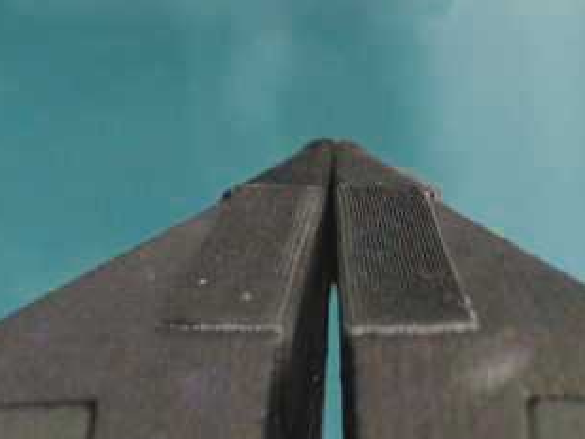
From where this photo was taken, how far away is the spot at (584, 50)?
249 millimeters
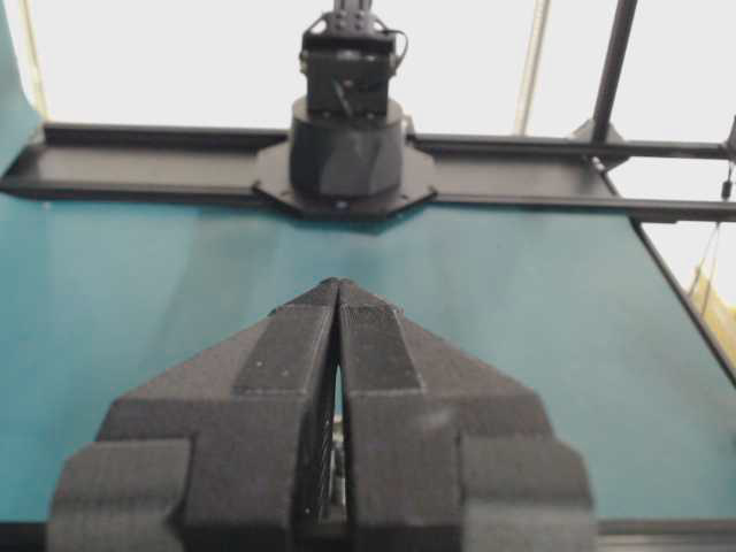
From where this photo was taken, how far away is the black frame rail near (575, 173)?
829 millimeters
